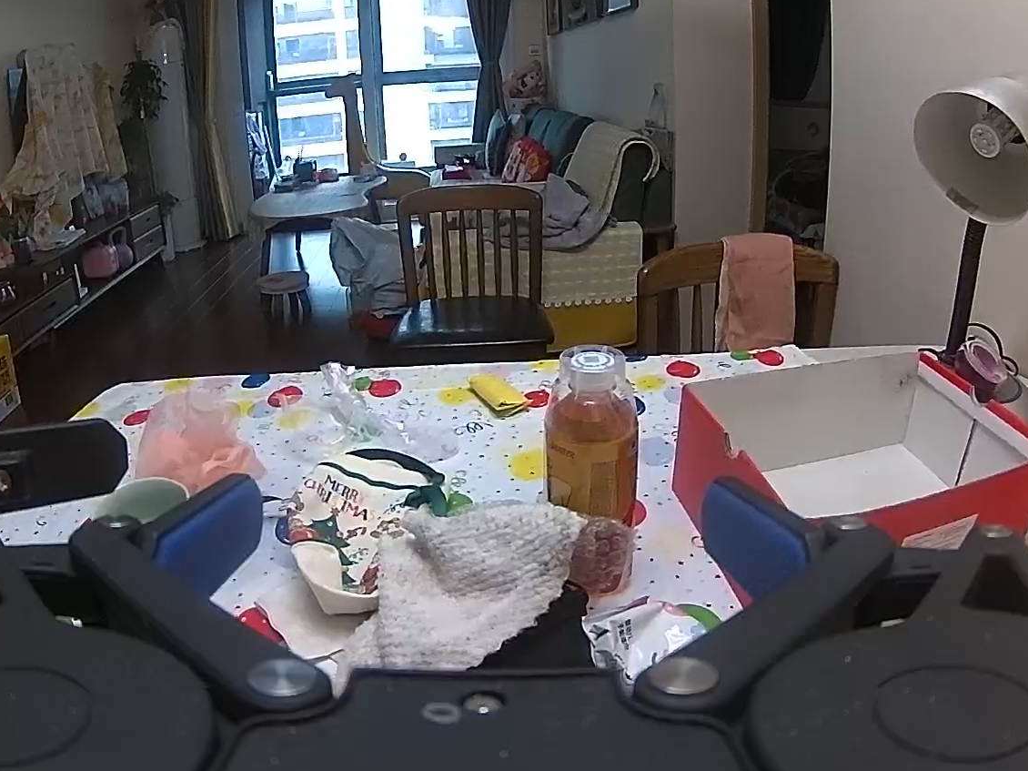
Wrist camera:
Using clock directions with 12 straight ahead, is the desk lamp nearer 9 o'clock or 3 o'clock for someone in front of the camera facing it? -> 9 o'clock.
Once the photo is flipped left to right, which side of the frame holds the desk lamp, right or left? -> Left.
Cropping in from just one edge, from which edge, bottom or top, would the orange drink bottle seen at (591, 431) survive longer than the desk lamp? -> Top.
